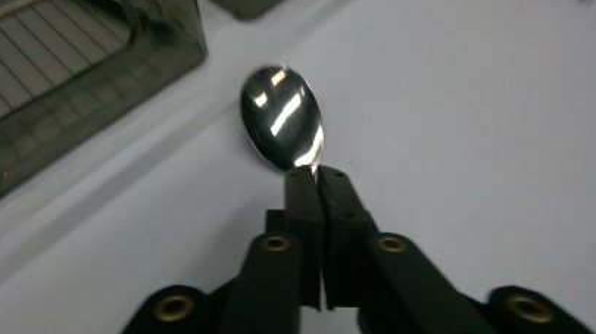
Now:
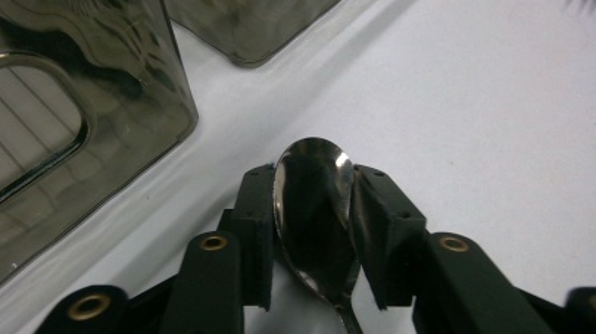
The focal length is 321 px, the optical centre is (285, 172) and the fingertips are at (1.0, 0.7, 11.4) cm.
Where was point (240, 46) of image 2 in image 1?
[241, 4]
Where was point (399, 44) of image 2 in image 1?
[365, 7]
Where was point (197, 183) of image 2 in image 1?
[206, 97]
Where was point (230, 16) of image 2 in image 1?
out of view
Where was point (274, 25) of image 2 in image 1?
out of view
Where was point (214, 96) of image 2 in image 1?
[219, 40]
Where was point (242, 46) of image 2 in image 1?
[242, 4]
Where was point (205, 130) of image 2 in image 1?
[212, 62]
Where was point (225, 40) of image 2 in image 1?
out of view
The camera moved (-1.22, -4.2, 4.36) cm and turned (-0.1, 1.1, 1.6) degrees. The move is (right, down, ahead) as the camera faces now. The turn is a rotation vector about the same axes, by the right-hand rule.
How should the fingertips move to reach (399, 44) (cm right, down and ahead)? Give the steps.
Same point in image 1: (365, 7)
Lens distortion: small
Corrected for the turn = (365, 7) rotated by (0.1, -1.1, -1.6) degrees = (354, 5)
Shift in x = 354 - 399 = -45 px
Pixels from centre = 354 - 285 = 69 px
Depth = (focal length * move right - pixels from centre * move ahead) / shift = (321 * (-1.22) - 69 * 4.36) / (-45) = (-391.62 - 300.84) / (-45) = -692.46 / (-45) = 15.4 cm
Right of the camera = (x - centre x) * depth / focal length = (399 - 285) * 15.4 / 321 = 5.5 cm
Down from the camera = (y - centre y) * depth / focal length = (44 - 172) * 15.4 / 321 = -6.1 cm
Offset = (right, down, depth) - fingertips = (5.5, -6.1, 15.4) - (1.0, 0.7, 11.4) = (4.5, -6.8, 4.0) cm
Between the fingers? no
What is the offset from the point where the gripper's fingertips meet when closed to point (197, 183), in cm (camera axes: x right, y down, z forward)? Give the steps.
Same point in image 1: (206, 97)
Lens distortion: small
Corrected for the turn = (206, 97) rotated by (0.1, -1.1, -1.6) degrees = (197, 98)
Shift in y = 98 - 183 = -85 px
Pixels from centre = 98 - 172 = -74 px
Depth = (focal length * move down - pixels from centre * move ahead) / shift = (321 * (-4.2) - (-74) * 4.36) / (-85) = (-1348.2 - (-322.64)) / (-85) = -1025.56 / (-85) = 12.1 cm
Right of the camera = (x - centre x) * depth / focal length = (197 - 285) * 12.1 / 321 = -3.3 cm
Down from the camera = (y - centre y) * depth / focal length = (183 - 172) * 12.1 / 321 = 0.4 cm
Offset = (right, down, depth) - fingertips = (-3.3, 0.4, 12.1) - (1.0, 0.7, 11.4) = (-4.3, -0.3, 0.7) cm
Between the fingers? maybe
